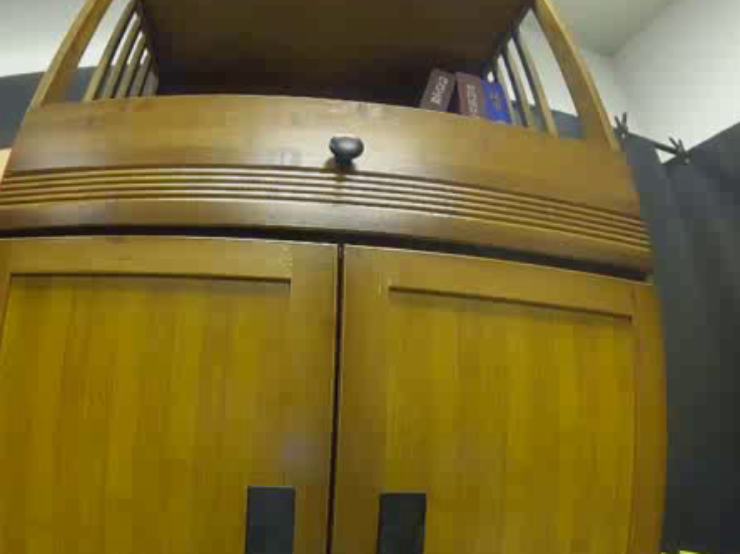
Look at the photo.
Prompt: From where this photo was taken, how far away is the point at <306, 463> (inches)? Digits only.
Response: 12.8

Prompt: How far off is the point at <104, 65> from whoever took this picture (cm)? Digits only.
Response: 58.4

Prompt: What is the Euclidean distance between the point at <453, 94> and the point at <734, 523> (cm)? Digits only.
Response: 120.1

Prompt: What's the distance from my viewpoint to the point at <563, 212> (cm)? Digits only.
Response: 43.7

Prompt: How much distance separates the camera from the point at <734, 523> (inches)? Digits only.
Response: 37.0

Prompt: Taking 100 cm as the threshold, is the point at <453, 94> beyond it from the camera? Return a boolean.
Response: false

